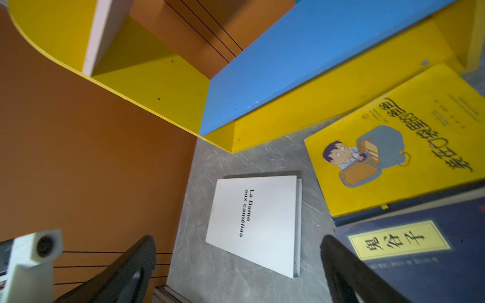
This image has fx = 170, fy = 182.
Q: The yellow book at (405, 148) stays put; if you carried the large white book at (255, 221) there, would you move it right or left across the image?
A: right
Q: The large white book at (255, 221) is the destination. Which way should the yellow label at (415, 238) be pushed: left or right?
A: left
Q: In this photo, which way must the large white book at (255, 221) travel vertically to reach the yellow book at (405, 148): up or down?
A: up
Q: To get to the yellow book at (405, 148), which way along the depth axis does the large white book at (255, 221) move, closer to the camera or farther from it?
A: closer
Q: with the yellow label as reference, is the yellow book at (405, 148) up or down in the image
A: up
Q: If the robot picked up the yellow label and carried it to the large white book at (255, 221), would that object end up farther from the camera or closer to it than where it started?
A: farther
